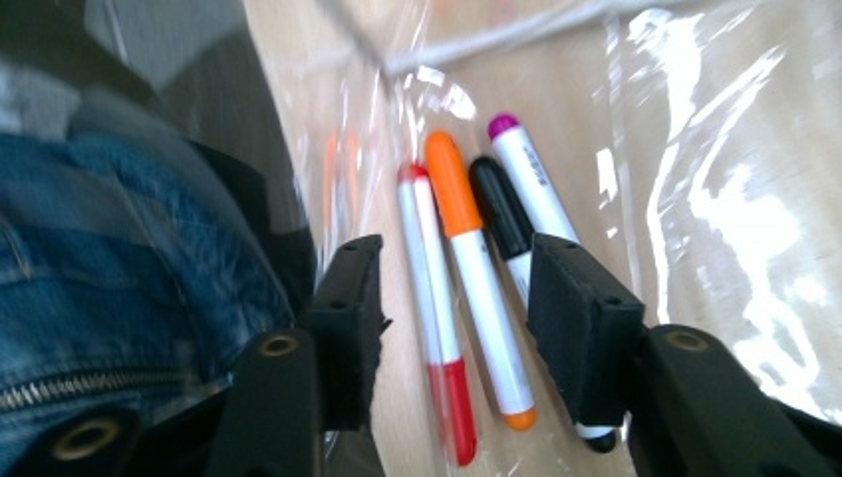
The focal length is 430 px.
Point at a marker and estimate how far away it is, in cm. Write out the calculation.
Location: (447, 173)
Edge pixels: (435, 132), (522, 429)
Size in the image = √((522 − 435)² + (429 − 132)²) = 309 px
Real size ≈ 13.4 cm
Depth = focal length × real size ÷ size in the image = 430 × 13.4 ÷ 309 = 18.6 cm
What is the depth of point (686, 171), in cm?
18.4
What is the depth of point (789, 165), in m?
0.177
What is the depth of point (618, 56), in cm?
18.9
